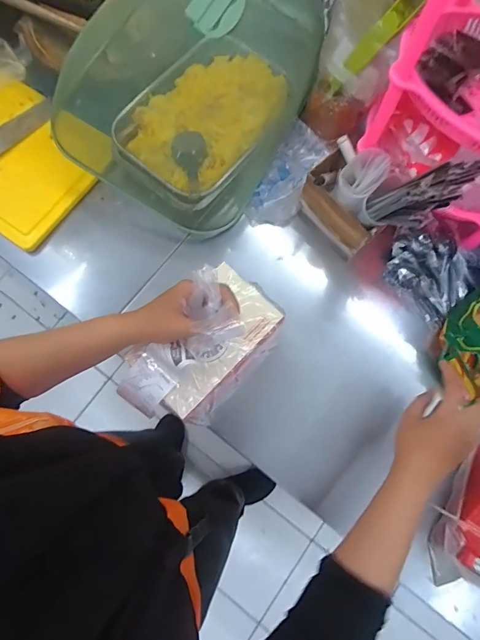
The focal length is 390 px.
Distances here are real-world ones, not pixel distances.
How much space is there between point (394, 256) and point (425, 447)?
0.297m

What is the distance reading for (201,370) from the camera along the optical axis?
0.474 meters

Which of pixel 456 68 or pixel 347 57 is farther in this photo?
pixel 347 57

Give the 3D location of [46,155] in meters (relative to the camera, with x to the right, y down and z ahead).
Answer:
(-0.328, -0.278, 0.663)

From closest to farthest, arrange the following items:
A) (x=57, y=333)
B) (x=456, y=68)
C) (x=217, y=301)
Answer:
(x=217, y=301) → (x=57, y=333) → (x=456, y=68)

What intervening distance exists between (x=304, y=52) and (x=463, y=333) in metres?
0.653

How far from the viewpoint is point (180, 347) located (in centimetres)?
43.9

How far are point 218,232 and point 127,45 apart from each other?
353mm

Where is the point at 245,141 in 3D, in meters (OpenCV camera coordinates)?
(0.009, -0.287, 0.632)

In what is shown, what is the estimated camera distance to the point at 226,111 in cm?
64.8

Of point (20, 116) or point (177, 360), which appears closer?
point (177, 360)

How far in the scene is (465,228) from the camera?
646 mm

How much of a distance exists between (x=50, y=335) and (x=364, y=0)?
2.013 feet

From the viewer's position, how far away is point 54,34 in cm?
69.6

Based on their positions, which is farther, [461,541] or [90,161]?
[90,161]

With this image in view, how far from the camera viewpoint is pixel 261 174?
2.166 ft

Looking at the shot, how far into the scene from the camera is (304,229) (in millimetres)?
703

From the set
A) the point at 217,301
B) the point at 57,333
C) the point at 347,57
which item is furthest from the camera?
the point at 347,57

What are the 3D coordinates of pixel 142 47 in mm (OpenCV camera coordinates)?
(-169, -469, 675)

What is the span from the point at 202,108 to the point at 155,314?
1.348ft

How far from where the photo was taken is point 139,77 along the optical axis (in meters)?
0.655

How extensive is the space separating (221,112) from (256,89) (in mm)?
68

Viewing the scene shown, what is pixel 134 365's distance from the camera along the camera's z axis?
0.481 m
